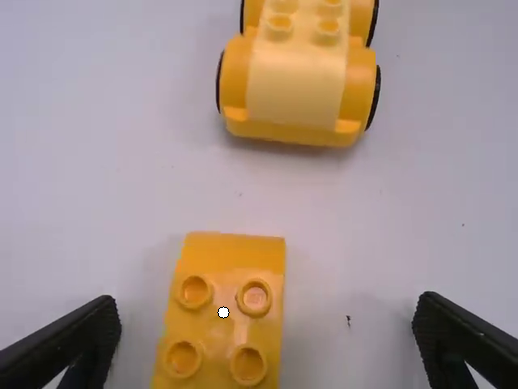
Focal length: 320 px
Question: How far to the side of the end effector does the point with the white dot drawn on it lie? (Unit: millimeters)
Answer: From here, 11 mm left.

